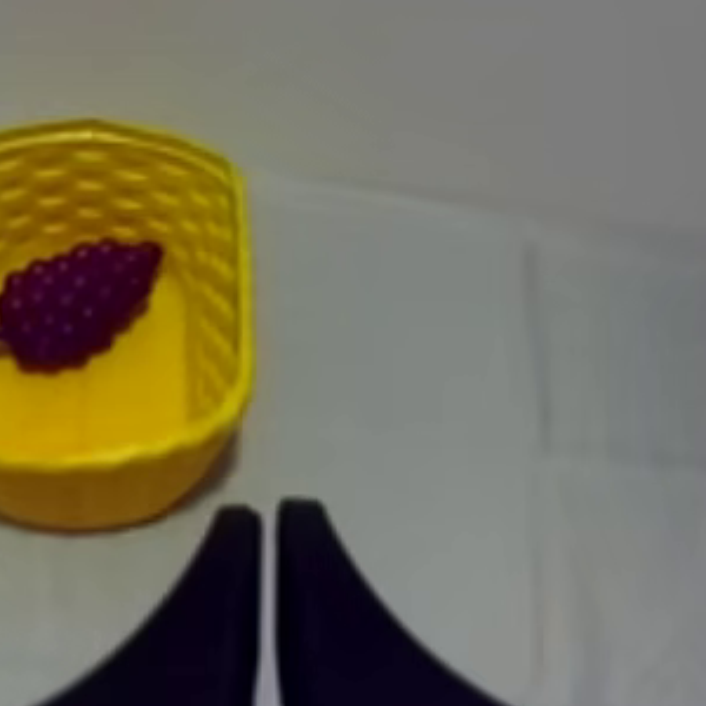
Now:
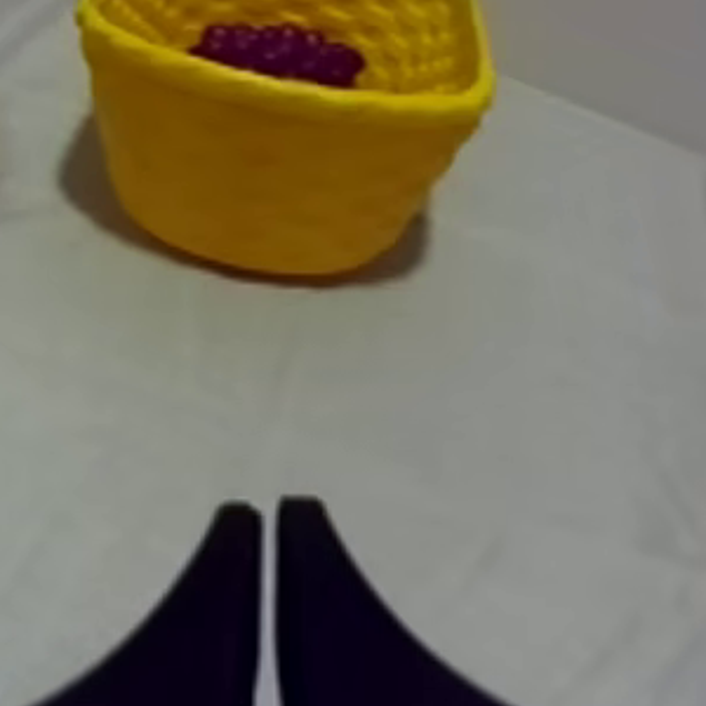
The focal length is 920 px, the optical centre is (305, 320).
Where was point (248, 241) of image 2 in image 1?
[76, 518]
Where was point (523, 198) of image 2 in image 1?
[327, 355]
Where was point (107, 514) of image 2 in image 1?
out of view
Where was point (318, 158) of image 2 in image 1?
[110, 482]
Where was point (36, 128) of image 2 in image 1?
out of view
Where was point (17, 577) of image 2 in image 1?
out of view
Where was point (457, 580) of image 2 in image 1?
out of view
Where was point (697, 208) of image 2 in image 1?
[507, 301]
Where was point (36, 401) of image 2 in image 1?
out of view
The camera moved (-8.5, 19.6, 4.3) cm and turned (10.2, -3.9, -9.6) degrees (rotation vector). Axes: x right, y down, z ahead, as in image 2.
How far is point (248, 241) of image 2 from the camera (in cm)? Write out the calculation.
Match in image 1: (76, 518)
Lens distortion: too large to triangulate
Estimated depth ≈ 39.2 cm
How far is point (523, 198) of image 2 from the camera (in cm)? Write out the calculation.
Match in image 1: (327, 355)
Lens distortion: small
Without the rotation = (327, 355) rotated by (-10.2, 3.9, 9.6) degrees = (371, 530)
Parallax in y = 530 - 198 = 332 px
Pixels from centre = 530 - 320 = 210 px
Depth = (focal length · move down - pixels from centre · move ahead) / parallax = (920 · 19.6 - 210 · 4.3) / 332 = (18032 - 903) / 332 = 17129 / 332 = 51.6 cm
